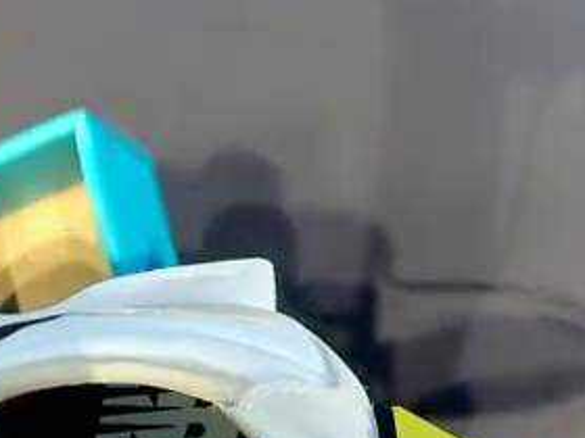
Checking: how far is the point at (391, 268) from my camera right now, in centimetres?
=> I'd estimate 37.2 centimetres.
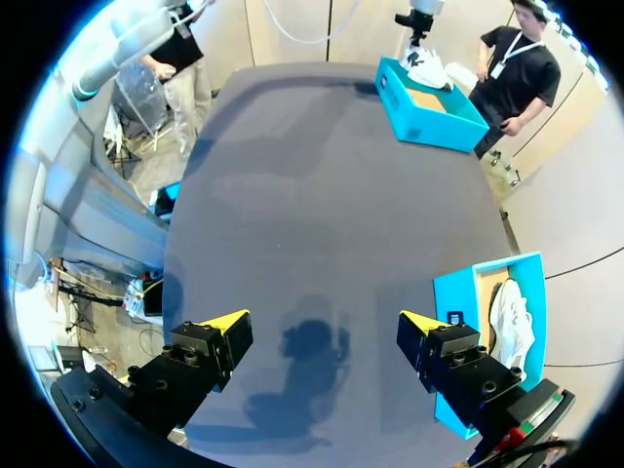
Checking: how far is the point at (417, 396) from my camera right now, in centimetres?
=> I'd estimate 33.1 centimetres.
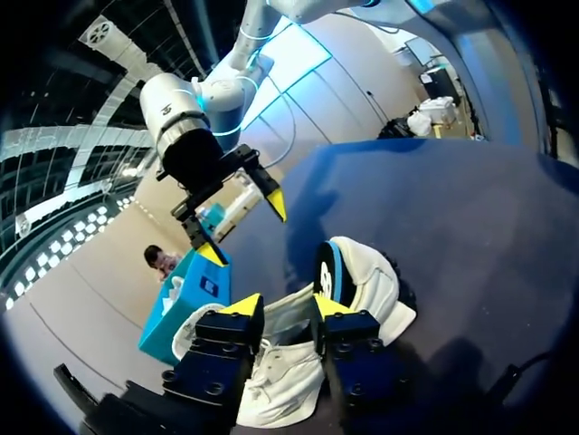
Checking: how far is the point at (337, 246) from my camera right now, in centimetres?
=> I'd estimate 15.1 centimetres.
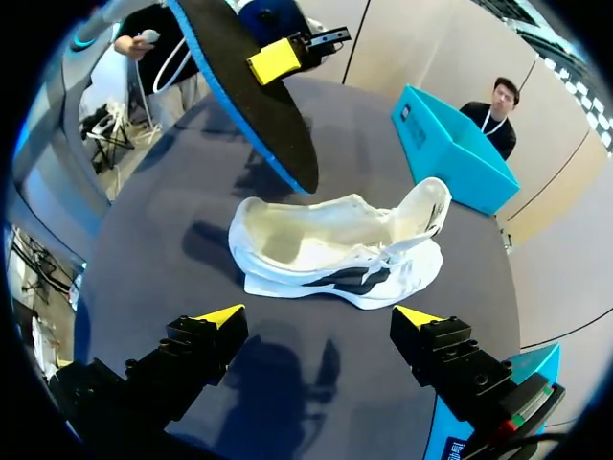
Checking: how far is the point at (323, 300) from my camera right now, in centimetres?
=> I'd estimate 25.4 centimetres.
